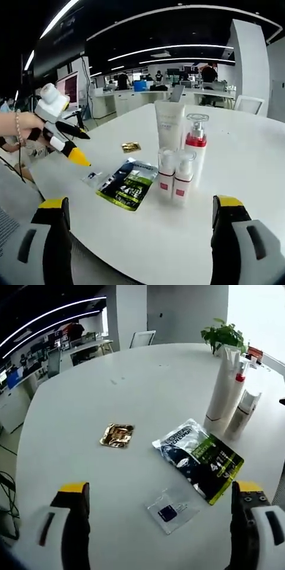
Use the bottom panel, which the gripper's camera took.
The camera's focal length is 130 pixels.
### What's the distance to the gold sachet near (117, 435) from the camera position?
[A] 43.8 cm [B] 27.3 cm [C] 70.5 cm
[B]

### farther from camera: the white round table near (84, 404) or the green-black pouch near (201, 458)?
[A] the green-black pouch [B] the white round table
[B]

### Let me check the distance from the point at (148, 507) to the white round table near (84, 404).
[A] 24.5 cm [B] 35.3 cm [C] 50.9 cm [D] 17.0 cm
[B]

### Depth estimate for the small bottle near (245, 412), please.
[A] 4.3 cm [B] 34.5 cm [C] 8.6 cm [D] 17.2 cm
[D]

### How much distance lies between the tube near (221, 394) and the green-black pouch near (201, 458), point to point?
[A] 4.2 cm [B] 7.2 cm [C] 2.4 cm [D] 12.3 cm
[D]

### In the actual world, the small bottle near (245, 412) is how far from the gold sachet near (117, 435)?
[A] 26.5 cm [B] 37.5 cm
[A]

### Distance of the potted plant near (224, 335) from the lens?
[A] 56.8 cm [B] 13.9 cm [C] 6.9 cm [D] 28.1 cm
[A]

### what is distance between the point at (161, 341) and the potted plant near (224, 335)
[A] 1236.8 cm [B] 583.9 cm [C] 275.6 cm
[C]

